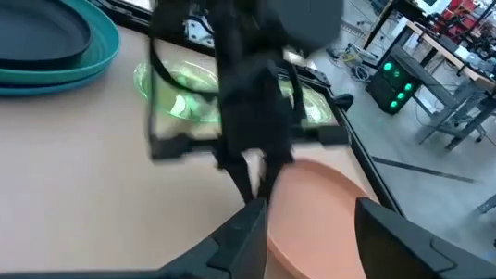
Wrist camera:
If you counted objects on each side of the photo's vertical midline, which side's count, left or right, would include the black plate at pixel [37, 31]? left
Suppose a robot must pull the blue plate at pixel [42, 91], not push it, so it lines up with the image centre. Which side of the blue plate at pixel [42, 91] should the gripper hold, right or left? right
